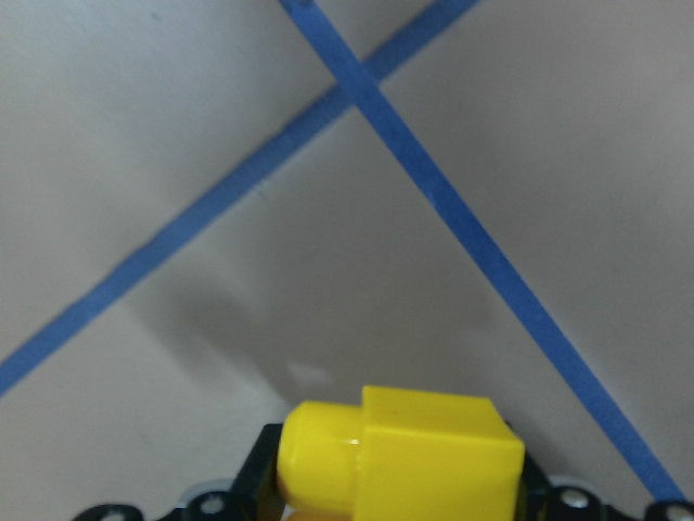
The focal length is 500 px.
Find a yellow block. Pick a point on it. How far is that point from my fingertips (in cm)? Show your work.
Where the fingertips would meet: at (388, 443), depth ≈ 16.0 cm
Yellow block: at (413, 455), depth ≈ 11.8 cm
Forward = object depth - fingertip depth = 11.8 - 16.0 = -4.2 cm
Right of the fingertips ≈ 0.3 cm
Down from the fingertips ≈ -1.2 cm
Total distance = √(forward² + right² + down²) = √((-4.2)² + 0.3² + (-1.2)²) = 4.4 cm
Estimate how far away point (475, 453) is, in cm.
11.8
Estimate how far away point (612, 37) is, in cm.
17.7
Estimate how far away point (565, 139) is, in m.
0.180
